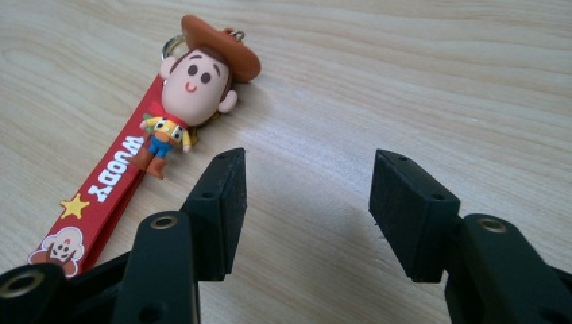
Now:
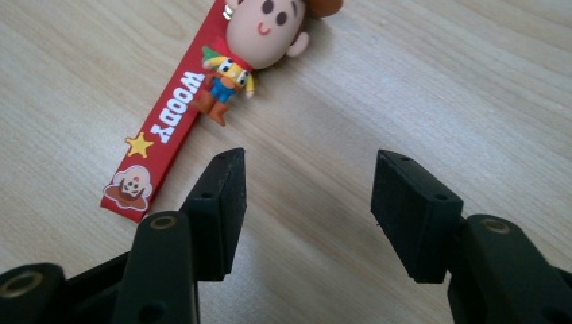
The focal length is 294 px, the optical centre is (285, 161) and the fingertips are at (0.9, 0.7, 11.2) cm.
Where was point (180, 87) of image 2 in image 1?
[120, 150]
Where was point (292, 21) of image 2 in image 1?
[217, 80]
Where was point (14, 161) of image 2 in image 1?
out of view
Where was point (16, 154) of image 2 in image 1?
out of view
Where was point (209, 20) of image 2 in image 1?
[149, 95]
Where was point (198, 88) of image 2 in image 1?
[139, 149]
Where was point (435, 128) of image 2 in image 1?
[368, 155]
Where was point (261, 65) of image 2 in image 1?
[194, 121]
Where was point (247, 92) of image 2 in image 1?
[184, 146]
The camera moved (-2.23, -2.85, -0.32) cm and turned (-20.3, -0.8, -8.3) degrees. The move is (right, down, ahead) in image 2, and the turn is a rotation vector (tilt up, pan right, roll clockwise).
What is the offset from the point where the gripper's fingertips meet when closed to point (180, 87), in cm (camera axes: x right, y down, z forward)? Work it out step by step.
Same point in image 1: (120, 150)
Lens distortion: small
With the camera's turn undone = (120, 150) rotated by (20.3, 0.8, 8.3) degrees = (121, 14)
Parallax in y = 14 - 87 = -73 px
Pixels from centre = 14 - 161 = -147 px
Depth = (focal length * move down - pixels from centre * move ahead) / parallax = (294 * (-2.85) - (-147) * (-0.32)) / (-73) = (-837.9 - 47.04) / (-73) = -884.94 / (-73) = 12.1 cm
Right of the camera = (x - centre x) * depth / focal length = (180 - 285) * 12.1 / 294 = -4.3 cm
Down from the camera = (y - centre y) * depth / focal length = (87 - 161) * 12.1 / 294 = -3.0 cm
Offset = (right, down, depth) - fingertips = (-4.3, -3.0, 12.1) - (0.9, 0.7, 11.2) = (-5.2, -3.7, 0.9) cm
Between the fingers? no
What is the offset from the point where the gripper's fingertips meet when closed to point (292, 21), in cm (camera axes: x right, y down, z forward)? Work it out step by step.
Same point in image 1: (217, 80)
Lens distortion: small
With the camera's turn undone = (217, 80) rotated by (20.3, 0.8, 8.3) degrees = (232, -61)
Parallax in y = -61 - 21 = -82 px
Pixels from centre = -61 - 161 = -222 px
Depth = (focal length * move down - pixels from centre * move ahead) / parallax = (294 * (-2.85) - (-222) * (-0.32)) / (-82) = (-837.9 - 71.04) / (-82) = -908.94 / (-82) = 11.1 cm
Right of the camera = (x - centre x) * depth / focal length = (292 - 285) * 11.1 / 294 = 0.3 cm
Down from the camera = (y - centre y) * depth / focal length = (21 - 161) * 11.1 / 294 = -5.3 cm
Offset = (right, down, depth) - fingertips = (0.3, -5.3, 11.1) - (0.9, 0.7, 11.2) = (-0.6, -6.0, -0.1) cm
Between the fingers? no
